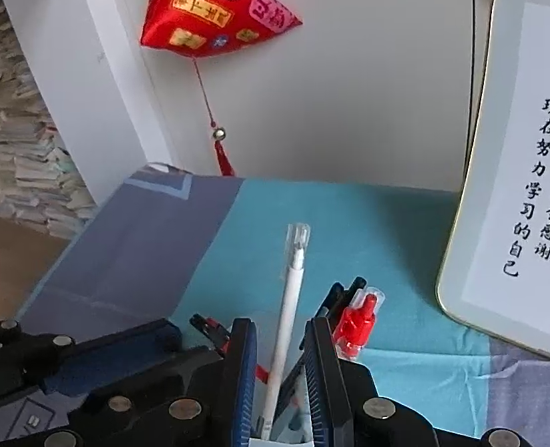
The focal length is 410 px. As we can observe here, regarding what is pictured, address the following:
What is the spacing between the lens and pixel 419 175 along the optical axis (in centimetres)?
60.0

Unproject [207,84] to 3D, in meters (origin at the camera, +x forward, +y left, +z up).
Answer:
(0.624, 0.107, 0.222)

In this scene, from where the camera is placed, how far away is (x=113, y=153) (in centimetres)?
74.3

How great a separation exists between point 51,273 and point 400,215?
0.360 metres

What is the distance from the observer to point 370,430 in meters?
0.073

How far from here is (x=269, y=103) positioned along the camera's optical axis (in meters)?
0.609

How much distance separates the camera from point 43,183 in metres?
1.111

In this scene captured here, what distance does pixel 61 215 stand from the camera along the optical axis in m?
1.191

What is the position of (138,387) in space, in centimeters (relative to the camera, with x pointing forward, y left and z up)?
(11.4, 4.2, -5.0)

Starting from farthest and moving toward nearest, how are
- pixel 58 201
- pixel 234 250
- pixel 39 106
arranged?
pixel 58 201 → pixel 39 106 → pixel 234 250

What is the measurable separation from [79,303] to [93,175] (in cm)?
53.3

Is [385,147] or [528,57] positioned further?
[385,147]

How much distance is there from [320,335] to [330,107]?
515mm

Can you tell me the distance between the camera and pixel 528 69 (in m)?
0.201

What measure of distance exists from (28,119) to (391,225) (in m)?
0.988

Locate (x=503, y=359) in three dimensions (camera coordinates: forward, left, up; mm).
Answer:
(241, -157, -94)

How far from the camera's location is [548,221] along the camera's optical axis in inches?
8.49

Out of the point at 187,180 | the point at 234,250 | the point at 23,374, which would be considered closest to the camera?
the point at 23,374

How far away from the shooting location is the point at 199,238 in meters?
0.394

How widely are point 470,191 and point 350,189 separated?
0.169 m

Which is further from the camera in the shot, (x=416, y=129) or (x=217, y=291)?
(x=416, y=129)

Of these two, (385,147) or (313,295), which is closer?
(313,295)

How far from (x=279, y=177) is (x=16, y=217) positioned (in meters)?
1.232
